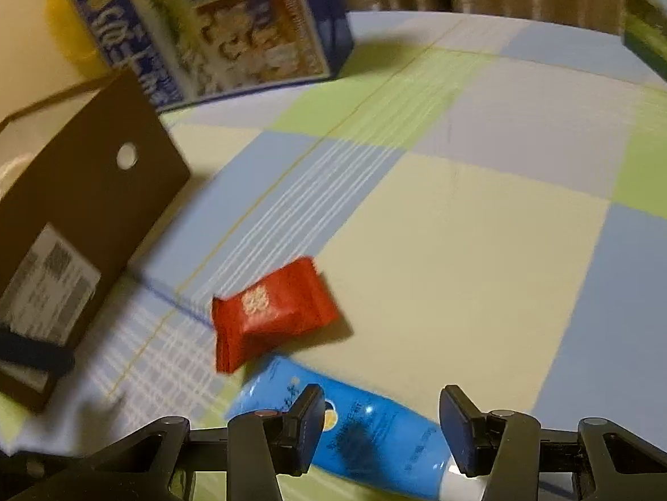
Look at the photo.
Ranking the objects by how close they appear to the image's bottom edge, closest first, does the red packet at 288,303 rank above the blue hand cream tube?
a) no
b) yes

a)

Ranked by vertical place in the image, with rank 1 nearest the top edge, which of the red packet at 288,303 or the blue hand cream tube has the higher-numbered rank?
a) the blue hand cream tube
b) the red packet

a)

